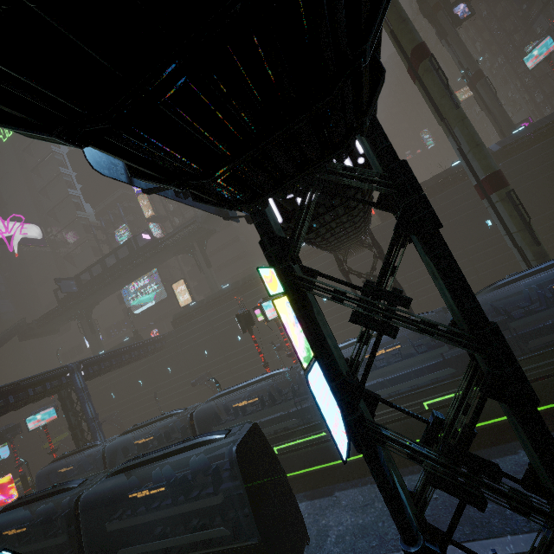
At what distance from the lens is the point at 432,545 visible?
476 centimetres

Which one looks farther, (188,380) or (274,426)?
(188,380)

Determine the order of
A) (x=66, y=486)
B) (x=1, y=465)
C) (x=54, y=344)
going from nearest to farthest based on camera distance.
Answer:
1. (x=66, y=486)
2. (x=1, y=465)
3. (x=54, y=344)

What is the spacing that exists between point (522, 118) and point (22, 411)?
353ft

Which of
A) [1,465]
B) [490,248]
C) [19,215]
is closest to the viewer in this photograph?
[490,248]

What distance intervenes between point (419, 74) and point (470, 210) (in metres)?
15.5

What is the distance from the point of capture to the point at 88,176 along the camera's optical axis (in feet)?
188

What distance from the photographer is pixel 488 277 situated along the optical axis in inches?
1064

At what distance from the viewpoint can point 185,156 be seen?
286cm

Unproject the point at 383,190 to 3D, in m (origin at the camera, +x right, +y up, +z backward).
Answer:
(1.85, 1.52, -4.84)

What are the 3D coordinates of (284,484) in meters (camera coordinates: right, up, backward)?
(0.28, -7.99, -10.67)

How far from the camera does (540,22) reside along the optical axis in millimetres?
41469

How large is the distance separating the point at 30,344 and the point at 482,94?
10140 centimetres

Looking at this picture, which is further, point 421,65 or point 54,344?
point 54,344

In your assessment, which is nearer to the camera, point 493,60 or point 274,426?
point 274,426

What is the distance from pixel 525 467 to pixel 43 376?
35.6 metres

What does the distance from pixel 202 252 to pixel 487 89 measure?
1526 inches

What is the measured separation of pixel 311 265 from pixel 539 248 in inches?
790

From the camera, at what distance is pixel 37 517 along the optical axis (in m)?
14.3

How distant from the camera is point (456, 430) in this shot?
5.48m

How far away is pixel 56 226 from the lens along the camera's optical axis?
66.5 m

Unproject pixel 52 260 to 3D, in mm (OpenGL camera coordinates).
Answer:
(-54586, 3892, -67312)

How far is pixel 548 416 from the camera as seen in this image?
1241 cm
